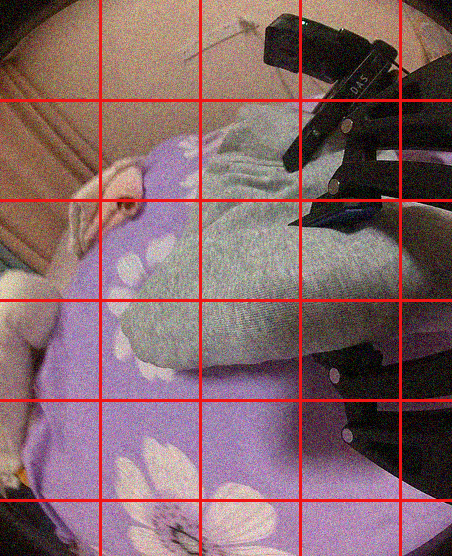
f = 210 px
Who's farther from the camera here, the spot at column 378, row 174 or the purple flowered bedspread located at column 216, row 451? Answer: The purple flowered bedspread located at column 216, row 451.
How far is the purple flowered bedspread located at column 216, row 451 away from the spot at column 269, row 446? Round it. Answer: About 5cm.
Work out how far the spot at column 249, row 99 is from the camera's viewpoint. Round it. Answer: About 81cm.
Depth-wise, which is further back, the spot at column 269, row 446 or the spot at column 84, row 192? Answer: The spot at column 84, row 192.
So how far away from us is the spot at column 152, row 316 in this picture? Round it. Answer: About 13cm.
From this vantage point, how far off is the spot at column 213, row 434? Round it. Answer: About 15cm.
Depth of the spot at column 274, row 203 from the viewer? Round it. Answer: About 13cm.
